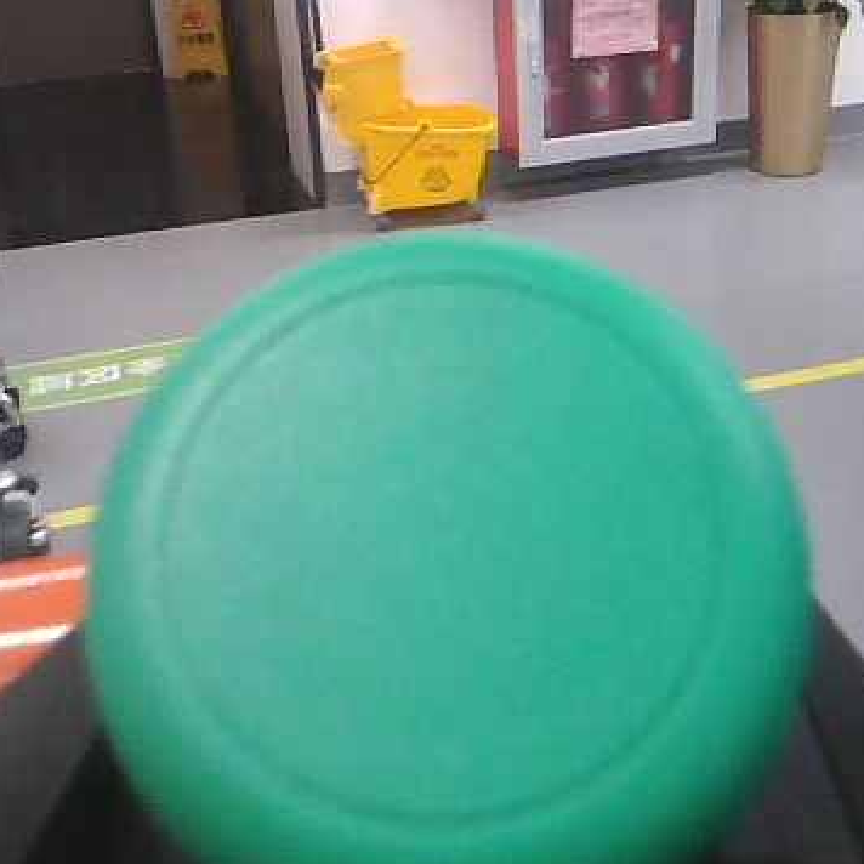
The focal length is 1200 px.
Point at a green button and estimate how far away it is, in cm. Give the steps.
Pixel: (447, 578)
Edges: (91, 580), (809, 580)
Apparent size = 809 − 91 = 718 px
Actual size ≈ 4.3 cm
Depth = focal length × actual size / apparent size = 1200 × 4.3 / 718 = 7.2 cm
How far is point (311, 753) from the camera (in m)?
0.066
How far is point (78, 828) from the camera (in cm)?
7.5
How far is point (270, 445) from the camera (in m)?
0.075
